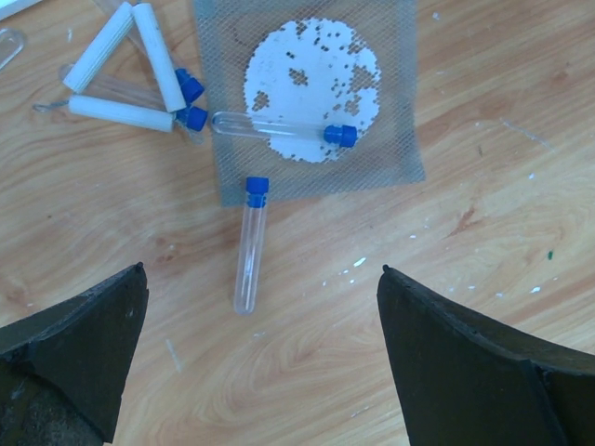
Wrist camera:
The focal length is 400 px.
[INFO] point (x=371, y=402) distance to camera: 27.2 cm
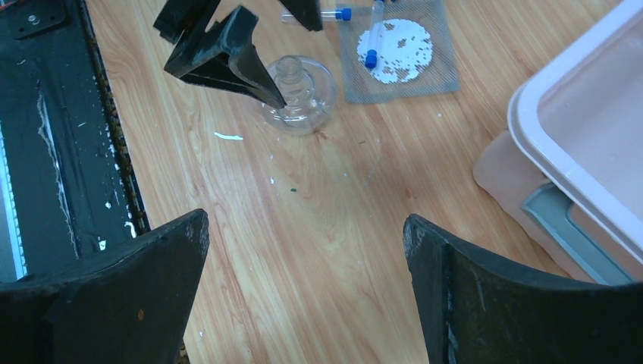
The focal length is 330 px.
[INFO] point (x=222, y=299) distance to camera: 31.8 cm
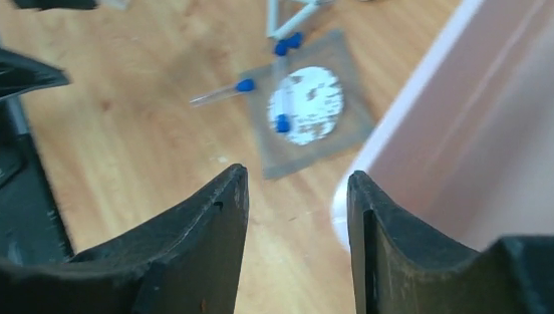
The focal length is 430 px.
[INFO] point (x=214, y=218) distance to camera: 10.2 cm
